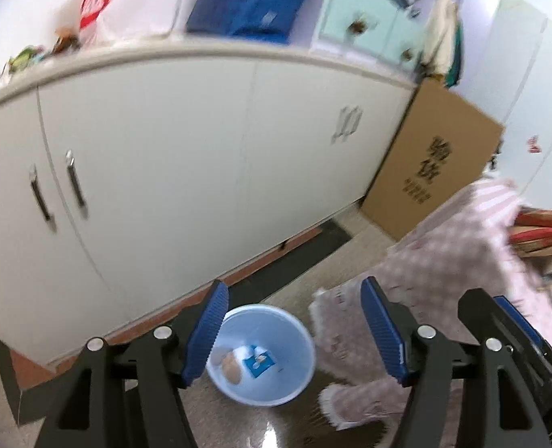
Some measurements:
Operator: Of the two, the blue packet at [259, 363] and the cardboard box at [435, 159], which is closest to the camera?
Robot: The blue packet
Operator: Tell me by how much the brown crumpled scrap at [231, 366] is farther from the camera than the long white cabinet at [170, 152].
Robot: 24.8 centimetres
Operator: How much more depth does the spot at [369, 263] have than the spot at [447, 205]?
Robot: 73.5 centimetres
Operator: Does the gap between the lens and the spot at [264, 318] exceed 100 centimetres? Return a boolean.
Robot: False
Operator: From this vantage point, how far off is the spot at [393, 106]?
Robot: 85.9 centimetres
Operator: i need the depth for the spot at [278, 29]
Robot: 51.4 centimetres
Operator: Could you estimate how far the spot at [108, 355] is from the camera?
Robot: 6.4 centimetres
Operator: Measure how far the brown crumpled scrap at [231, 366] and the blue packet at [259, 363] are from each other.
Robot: 8.7 centimetres
